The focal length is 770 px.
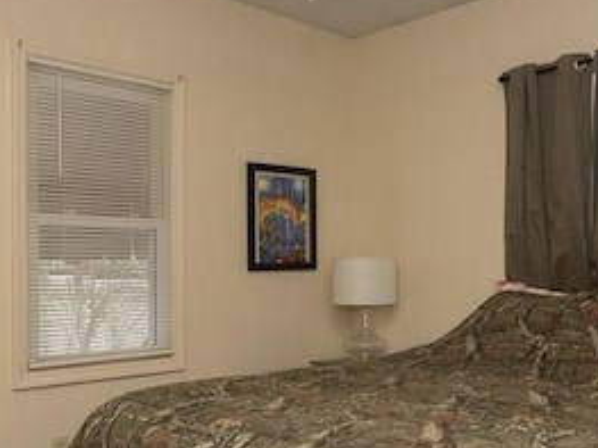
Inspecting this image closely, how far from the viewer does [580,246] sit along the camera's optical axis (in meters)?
3.39

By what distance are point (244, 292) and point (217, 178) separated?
1.97 ft

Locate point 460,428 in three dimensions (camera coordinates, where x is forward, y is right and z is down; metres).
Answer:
(1.90, 0.42, 0.53)

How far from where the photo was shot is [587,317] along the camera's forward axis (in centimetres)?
301

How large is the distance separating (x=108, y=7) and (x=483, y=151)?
1.92 metres

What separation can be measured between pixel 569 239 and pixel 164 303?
193cm

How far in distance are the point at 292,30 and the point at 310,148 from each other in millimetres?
648

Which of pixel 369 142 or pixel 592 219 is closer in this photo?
pixel 592 219

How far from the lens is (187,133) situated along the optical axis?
386 cm

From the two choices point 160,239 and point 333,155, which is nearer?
point 160,239

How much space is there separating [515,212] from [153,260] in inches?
69.0

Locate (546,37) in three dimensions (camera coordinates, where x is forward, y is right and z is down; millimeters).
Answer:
(3719, 1206, -897)

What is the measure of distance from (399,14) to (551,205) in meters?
1.44

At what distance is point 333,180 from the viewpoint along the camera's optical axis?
14.8 ft

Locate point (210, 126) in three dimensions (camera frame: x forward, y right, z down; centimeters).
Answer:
(397, -43, -48)

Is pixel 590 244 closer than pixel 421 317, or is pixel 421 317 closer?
pixel 590 244

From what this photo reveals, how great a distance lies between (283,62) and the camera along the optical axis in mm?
4332

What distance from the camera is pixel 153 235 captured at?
3727 mm

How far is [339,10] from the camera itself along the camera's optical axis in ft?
13.9

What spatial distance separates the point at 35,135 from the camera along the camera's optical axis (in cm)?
339

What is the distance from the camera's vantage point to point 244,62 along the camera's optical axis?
415 cm
